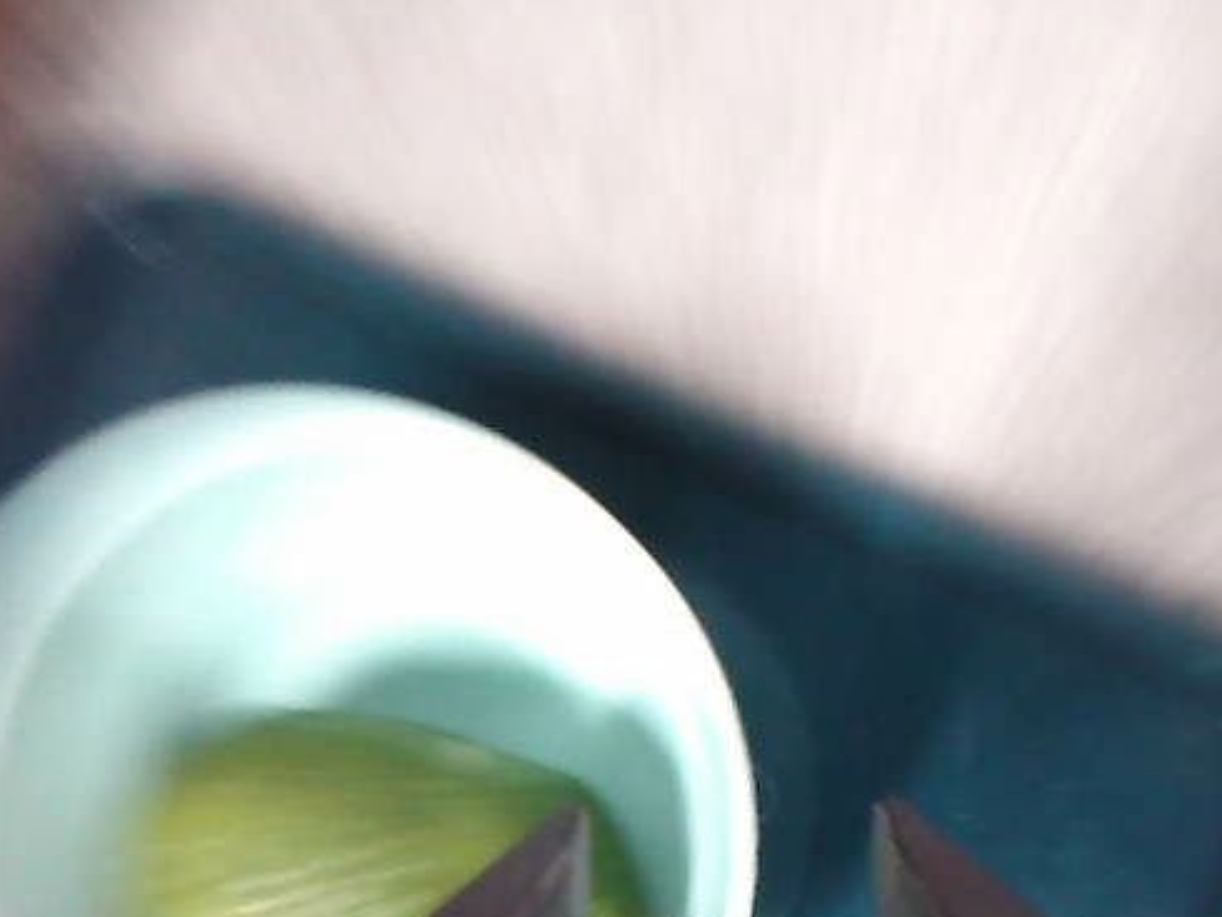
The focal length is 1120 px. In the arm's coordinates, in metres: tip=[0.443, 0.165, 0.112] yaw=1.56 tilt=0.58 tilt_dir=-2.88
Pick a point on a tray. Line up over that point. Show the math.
Tray: pixel (1030, 700)
Spot straight below the gripper: (762, 833)
Gap right in the image ≈ 0.040 m
Gap up in the image ≈ 0.020 m
Image right, in the arm's axes = (cos(yaw), sin(yaw)) = (cos(1.56), sin(1.56)) = (0.011, 1.000)
Image up, in the arm's axes = (-sin(yaw), cos(yaw)) = (-1.000, 0.011)
Move = gap right · image right + gap up · image up = 0.040 · (0.011, 1.000) + 0.020 · (-1.000, 0.011) = (-0.020, 0.040) m
New position = tip + move = (0.443, 0.165) + (-0.020, 0.040) = (0.423, 0.205) m
Distance to move = √((-0.020)² + 0.040²) = 0.045 m
Lined up before moving (within 0.02 m)? 0.045 ≥ 0.02, so no
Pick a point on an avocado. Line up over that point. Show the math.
Avocado: pixel (318, 860)
Spot straight below the gripper: (762, 833)
Gap right in the image ≈ -0.060 m
Gap up in the image ≈ -0.005 m
Image right, in the arm's axes = (cos(yaw), sin(yaw)) = (cos(1.56), sin(1.56)) = (0.011, 1.000)
Image up, in the arm's axes = (-sin(yaw), cos(yaw)) = (-1.000, 0.011)
Move = gap right · image right + gap up · image up = -0.060 · (0.011, 1.000) + (-0.005) · (-1.000, 0.011) = (0.004, -0.060) m
New position = tip + move = (0.443, 0.165) + (0.004, -0.060) = (0.447, 0.105) m
Distance to move = √(0.004² + (-0.060)²) = 0.060 m
Lined up before moving (within 0.02 m)? 0.060 ≥ 0.02, so no
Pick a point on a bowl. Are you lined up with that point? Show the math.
Bowl: pixel (56, 625)
Spot straight below the gripper: (762, 833)
Gap right in the image ≈ -0.107 m
Gap up in the image ≈ 0.028 m
Image right, in the arm's axes = (cos(yaw), sin(yaw)) = (cos(1.56), sin(1.56)) = (0.011, 1.000)
Image up, in the arm's axes = (-sin(yaw), cos(yaw)) = (-1.000, 0.011)
Move = gap right · image right + gap up · image up = -0.107 · (0.011, 1.000) + 0.028 · (-1.000, 0.011) = (-0.029, -0.107) m
New position = tip + move = (0.443, 0.165) + (-0.029, -0.107) = (0.414, 0.058) m
Distance to move = √((-0.029)² + (-0.107)²) = 0.111 m
Lined up (within 0.02 m)? 0.111 ≥ 0.02, so no
